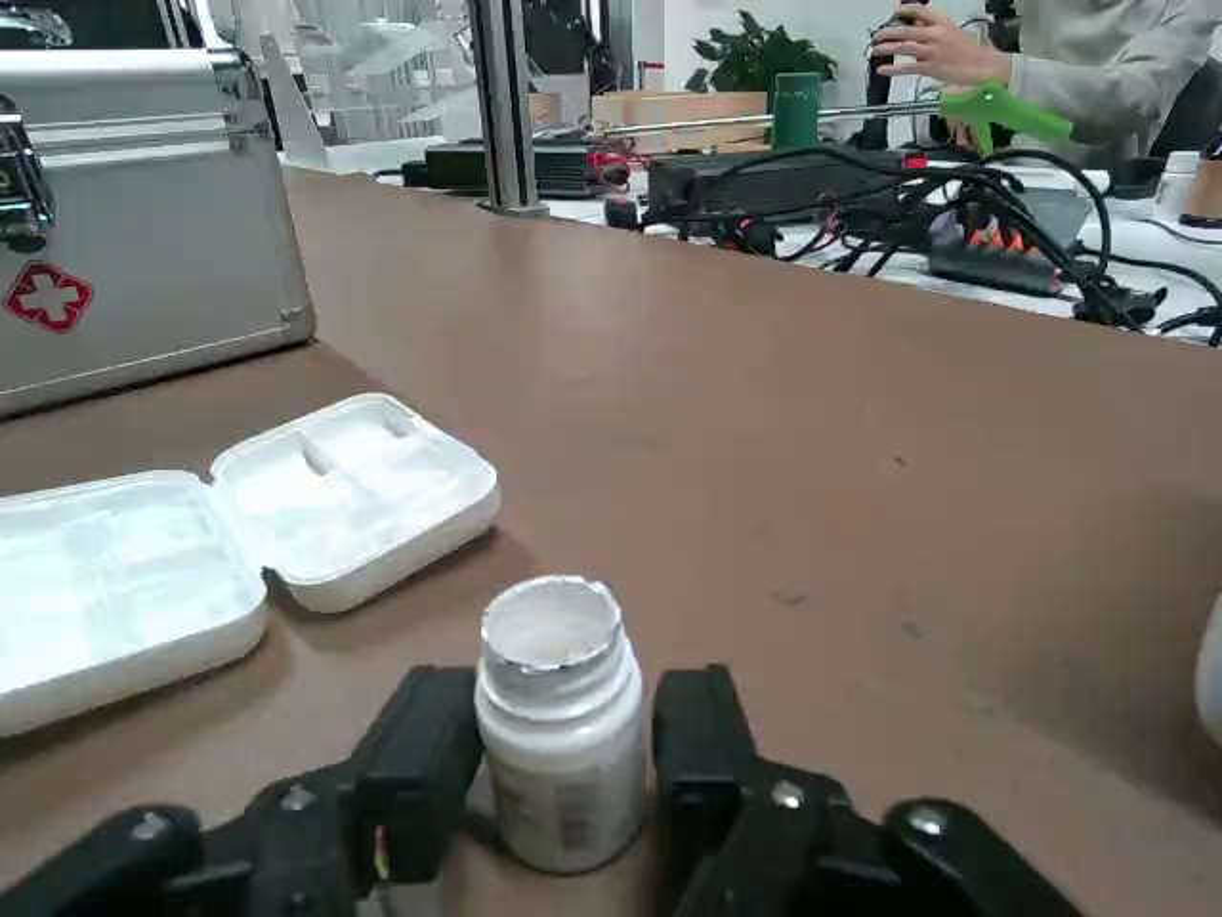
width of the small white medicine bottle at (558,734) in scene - 0.030 meters
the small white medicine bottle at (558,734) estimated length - 0.061 meters
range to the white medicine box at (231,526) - 0.245 meters
